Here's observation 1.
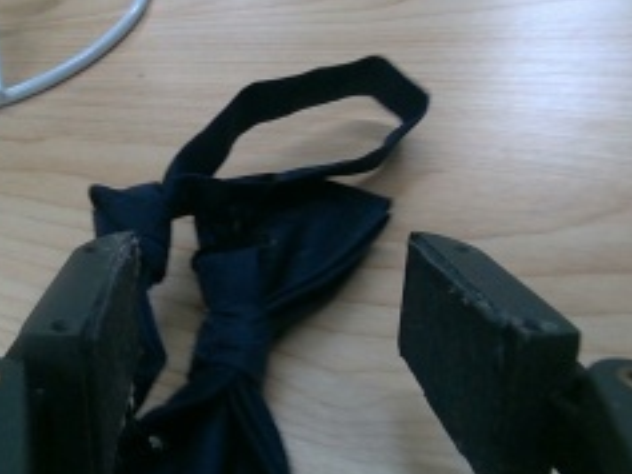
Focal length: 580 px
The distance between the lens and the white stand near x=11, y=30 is 10.0 inches.
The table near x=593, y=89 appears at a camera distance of 7.4 inches.
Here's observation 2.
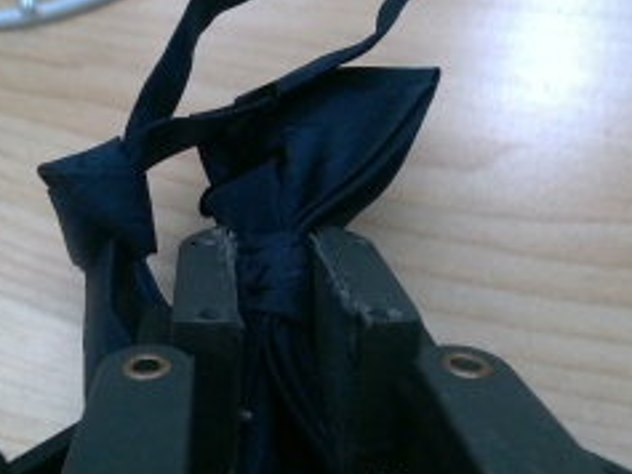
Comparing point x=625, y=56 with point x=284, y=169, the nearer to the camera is point x=284, y=169.
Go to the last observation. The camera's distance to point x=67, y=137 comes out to 6.5 inches.
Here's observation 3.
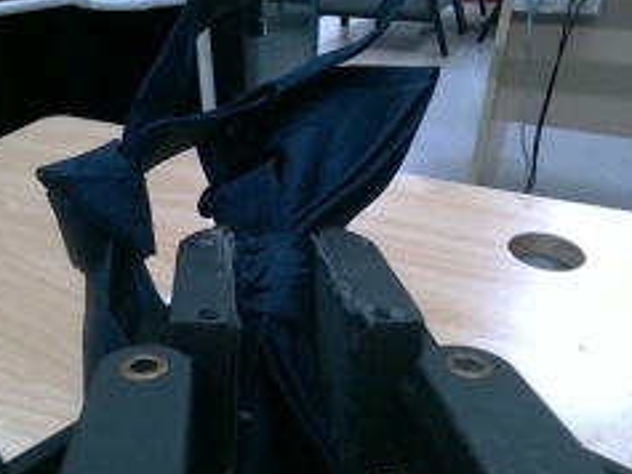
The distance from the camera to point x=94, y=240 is 4.2 inches.
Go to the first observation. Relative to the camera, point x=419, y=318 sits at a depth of 3.8 inches.
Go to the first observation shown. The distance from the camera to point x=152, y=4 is 10.0 inches.
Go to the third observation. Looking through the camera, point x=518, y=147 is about 63.7 inches away.
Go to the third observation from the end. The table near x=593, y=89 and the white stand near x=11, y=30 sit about 9.4 inches from each other.
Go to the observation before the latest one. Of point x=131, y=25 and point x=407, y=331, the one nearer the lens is point x=407, y=331.
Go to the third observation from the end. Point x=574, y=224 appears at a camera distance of 6.2 inches.
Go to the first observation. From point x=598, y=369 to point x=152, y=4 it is 9.5 inches.
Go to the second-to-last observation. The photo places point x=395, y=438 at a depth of 3.2 inches.
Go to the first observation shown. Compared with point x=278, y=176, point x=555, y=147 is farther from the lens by 0.9 inches.
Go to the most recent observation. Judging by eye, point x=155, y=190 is 19.7 inches from the camera.
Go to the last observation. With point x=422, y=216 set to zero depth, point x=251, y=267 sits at -14.8 inches.
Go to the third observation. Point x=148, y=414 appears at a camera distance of 2.3 inches.
